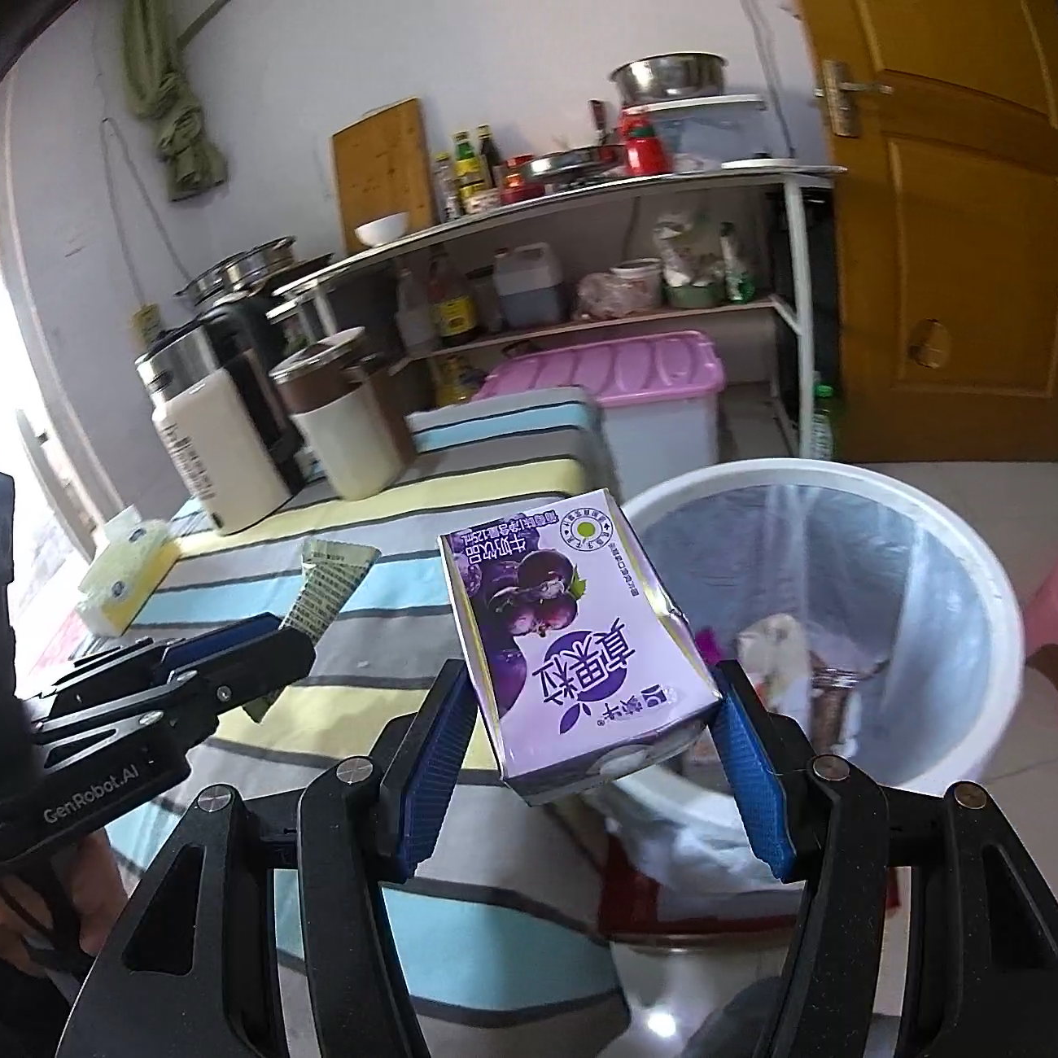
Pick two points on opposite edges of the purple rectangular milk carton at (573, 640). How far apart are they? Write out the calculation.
Actual span ≈ 5.1 cm
Opposite edges: (468, 677), (674, 607)
Span in pixels = √((674 − 468)² + (677 − 607)²) = 218 px
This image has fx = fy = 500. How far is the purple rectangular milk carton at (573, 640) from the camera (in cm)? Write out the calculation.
Depth = focal length × actual span ÷ span in pixels = 500 × 5.1 ÷ 218 = 11.7 cm
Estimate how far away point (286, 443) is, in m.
0.42
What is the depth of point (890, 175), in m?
0.67
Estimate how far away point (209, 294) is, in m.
1.09
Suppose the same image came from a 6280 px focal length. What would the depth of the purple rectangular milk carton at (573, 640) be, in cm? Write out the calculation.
Depth = focal length × actual span ÷ span in pixels = 6280 × 5.1 ÷ 218 = 146.9 cm
